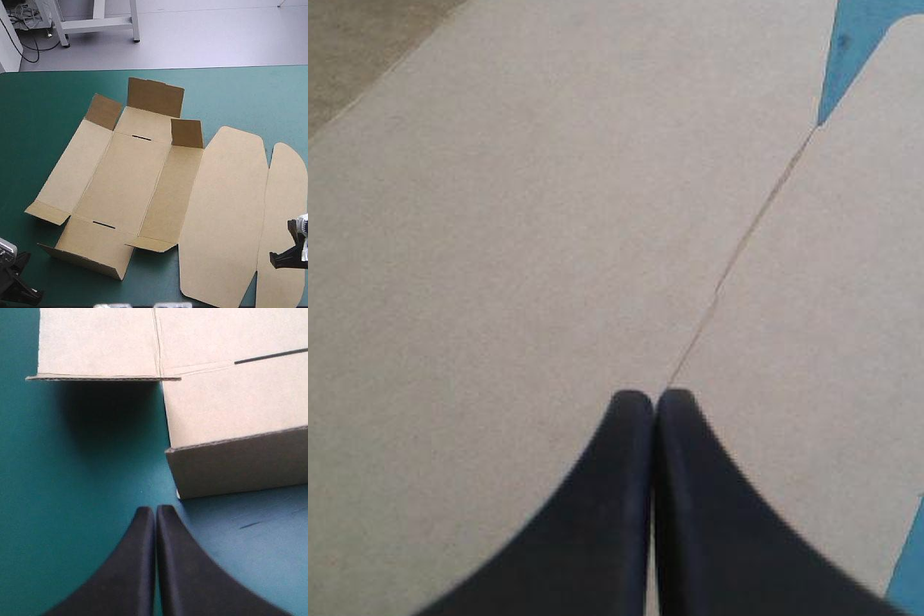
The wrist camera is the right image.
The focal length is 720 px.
- Where does the lid at (468, 271) sit laterally compared with the fingertips? Reply in plain English.
- Just about 3 inches left.
- How far forward, along the gripper's axis, is the lid at (468, 271) from the tips of the jaws? Reply in plain English.
- 7 inches from the fingertips.
